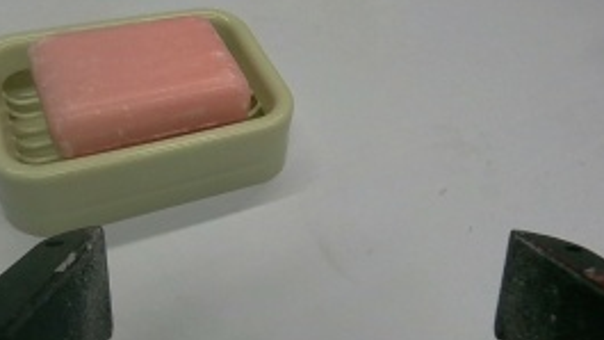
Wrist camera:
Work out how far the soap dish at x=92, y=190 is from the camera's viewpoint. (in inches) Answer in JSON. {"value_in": 7.2}
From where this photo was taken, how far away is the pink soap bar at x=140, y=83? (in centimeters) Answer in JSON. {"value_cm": 18.4}
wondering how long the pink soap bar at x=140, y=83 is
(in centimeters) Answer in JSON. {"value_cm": 7.4}
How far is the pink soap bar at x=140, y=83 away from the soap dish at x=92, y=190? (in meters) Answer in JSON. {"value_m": 0.044}
